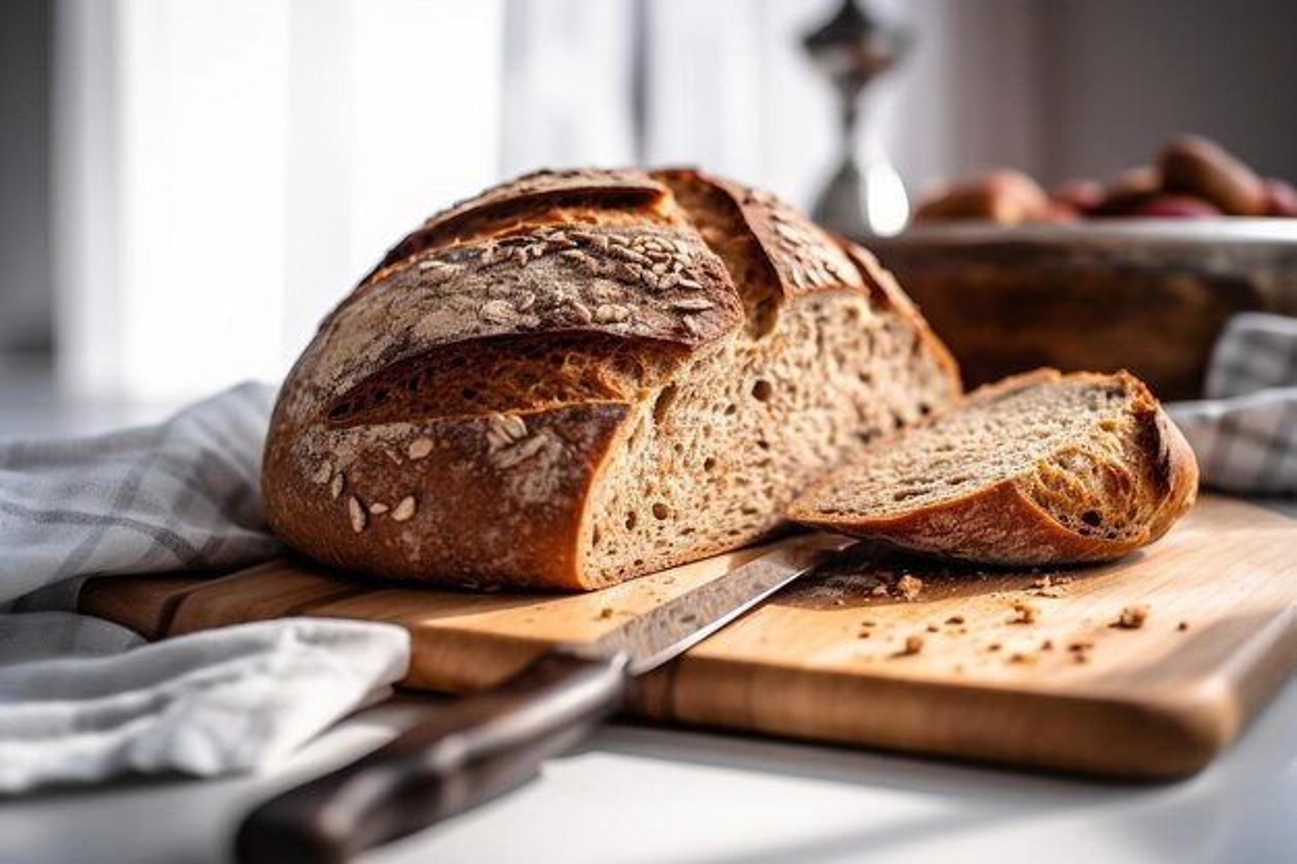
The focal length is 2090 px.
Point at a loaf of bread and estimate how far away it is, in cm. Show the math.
Pixel: (587, 382)
Edge pixels: (264, 469), (916, 313)
Size in pixels = sqrt((916 - 264)^2 + (469 - 313)^2) = 670 px
Actual size: about 21.0 cm
Distance = focal length * actual size / size in pixels = 2090 * 21.0 / 670 = 65.5 cm
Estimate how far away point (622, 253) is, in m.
0.652
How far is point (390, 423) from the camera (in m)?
0.642
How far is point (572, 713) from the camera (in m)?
0.496
